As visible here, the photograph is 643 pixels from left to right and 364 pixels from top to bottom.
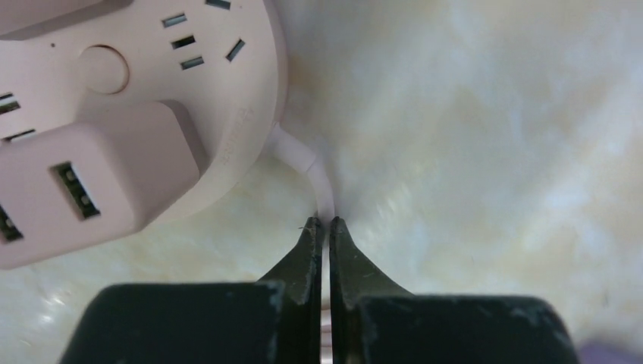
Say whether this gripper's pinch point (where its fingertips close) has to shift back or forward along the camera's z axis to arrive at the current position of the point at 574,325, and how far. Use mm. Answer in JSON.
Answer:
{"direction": "forward", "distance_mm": 31}

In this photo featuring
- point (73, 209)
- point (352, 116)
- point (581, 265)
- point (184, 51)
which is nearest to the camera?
point (73, 209)

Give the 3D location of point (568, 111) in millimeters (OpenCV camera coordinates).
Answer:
(104, -30, 139)

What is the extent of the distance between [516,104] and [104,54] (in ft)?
0.494

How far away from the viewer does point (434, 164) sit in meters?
0.145

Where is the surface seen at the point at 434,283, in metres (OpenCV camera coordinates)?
(0.055, 0.052, 0.167)

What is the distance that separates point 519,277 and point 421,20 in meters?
0.134

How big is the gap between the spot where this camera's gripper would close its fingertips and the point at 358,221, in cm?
1.5

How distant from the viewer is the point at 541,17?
0.126m

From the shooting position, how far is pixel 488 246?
161 mm

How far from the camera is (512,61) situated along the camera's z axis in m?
0.131

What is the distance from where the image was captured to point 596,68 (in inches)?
5.24

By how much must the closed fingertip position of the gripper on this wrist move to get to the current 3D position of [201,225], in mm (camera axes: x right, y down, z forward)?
(-58, 1, 2)

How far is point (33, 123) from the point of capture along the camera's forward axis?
0.320 ft

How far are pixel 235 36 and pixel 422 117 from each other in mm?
80

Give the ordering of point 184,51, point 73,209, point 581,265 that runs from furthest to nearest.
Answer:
1. point 581,265
2. point 184,51
3. point 73,209

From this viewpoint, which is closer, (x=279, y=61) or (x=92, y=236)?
(x=92, y=236)

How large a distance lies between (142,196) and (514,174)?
5.80 inches

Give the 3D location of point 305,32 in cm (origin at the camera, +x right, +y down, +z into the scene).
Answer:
(-0.8, -5.7, 12.5)

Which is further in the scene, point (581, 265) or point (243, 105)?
point (581, 265)

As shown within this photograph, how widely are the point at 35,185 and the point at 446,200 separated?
144mm

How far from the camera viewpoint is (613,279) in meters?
0.170

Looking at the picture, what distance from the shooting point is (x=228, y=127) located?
0.106m

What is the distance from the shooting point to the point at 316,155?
5.56 inches

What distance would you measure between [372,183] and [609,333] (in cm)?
16.6

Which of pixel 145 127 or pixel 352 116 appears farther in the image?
pixel 352 116

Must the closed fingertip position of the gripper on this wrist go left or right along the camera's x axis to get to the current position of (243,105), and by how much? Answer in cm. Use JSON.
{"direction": "left", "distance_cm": 2.7}
